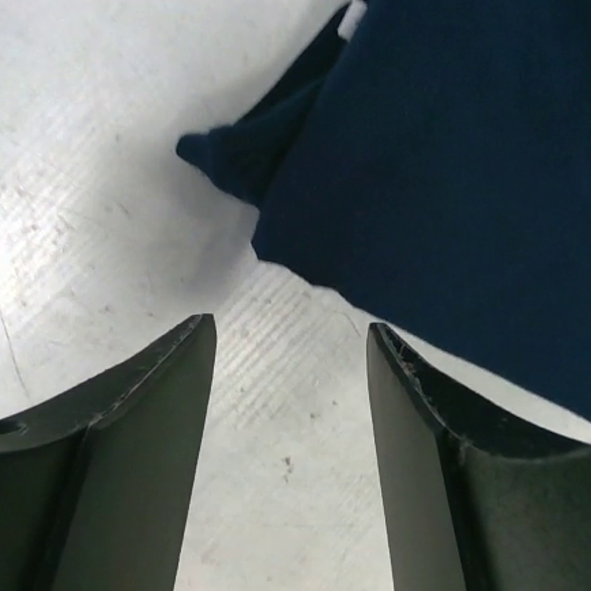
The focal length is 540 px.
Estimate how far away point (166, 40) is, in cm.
19.6
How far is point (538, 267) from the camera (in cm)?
25.7
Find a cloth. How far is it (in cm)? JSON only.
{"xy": [507, 169], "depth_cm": 24.5}
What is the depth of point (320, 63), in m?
0.214
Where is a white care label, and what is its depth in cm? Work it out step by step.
Position in the image: (356, 11)
Edges: (342, 37), (361, 1)
Span in the image = √((361 - 342)² + (37 - 1)²) = 41 px
Physical span ≈ 1.7 cm
Depth = focal length · physical span / span in the image = 540 · 1.7 / 41 = 22.4 cm
